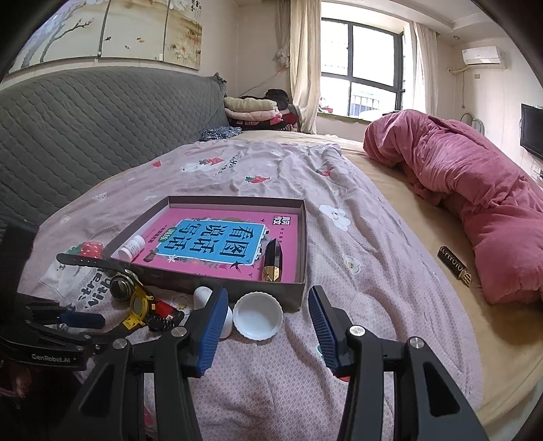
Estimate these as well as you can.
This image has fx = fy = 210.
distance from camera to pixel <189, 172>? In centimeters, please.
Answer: 63.6cm
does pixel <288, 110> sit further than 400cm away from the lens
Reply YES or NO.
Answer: NO
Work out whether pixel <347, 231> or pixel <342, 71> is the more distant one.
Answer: pixel <342, 71>
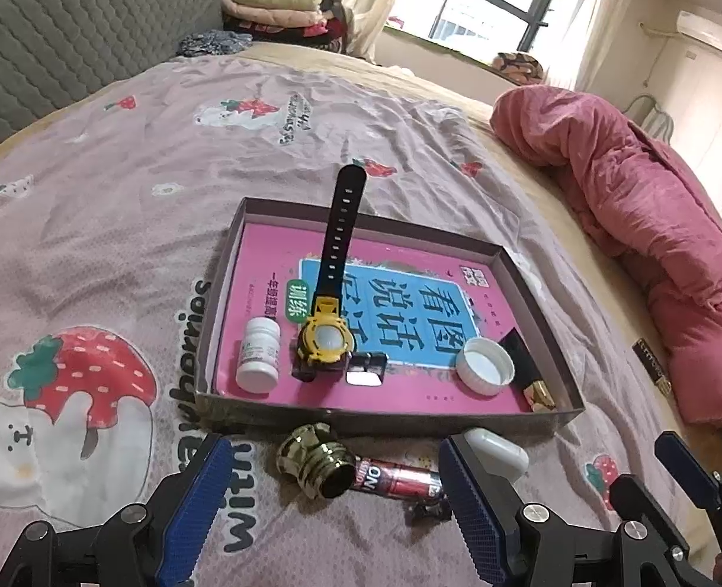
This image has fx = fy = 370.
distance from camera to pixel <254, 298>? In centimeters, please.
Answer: 28.9cm
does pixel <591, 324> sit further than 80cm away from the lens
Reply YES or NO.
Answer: NO
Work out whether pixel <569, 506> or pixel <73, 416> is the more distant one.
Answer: pixel <569, 506>
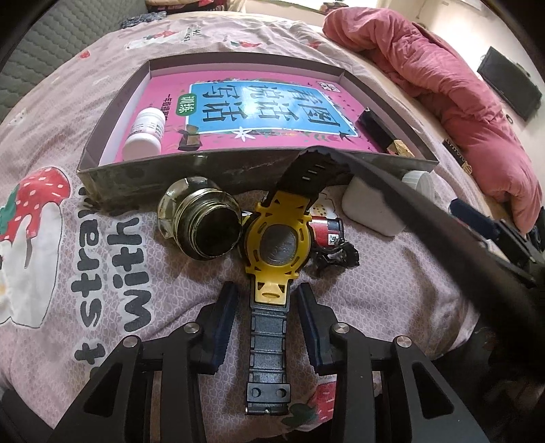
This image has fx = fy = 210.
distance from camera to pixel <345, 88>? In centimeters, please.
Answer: 26.1cm
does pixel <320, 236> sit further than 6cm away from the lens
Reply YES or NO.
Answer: YES
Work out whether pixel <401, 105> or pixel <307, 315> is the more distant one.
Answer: pixel <401, 105>
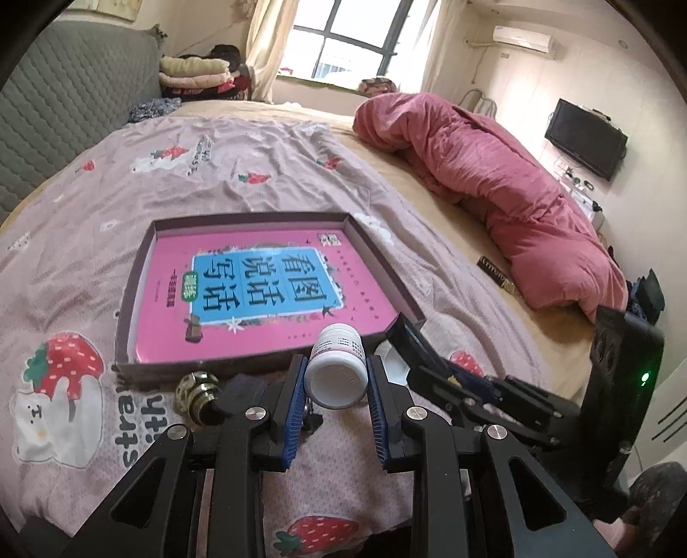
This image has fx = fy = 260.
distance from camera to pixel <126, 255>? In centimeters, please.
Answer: 26.5cm
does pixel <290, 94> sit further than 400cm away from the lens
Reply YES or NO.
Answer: NO
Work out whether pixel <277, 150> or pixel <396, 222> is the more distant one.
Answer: pixel <277, 150>
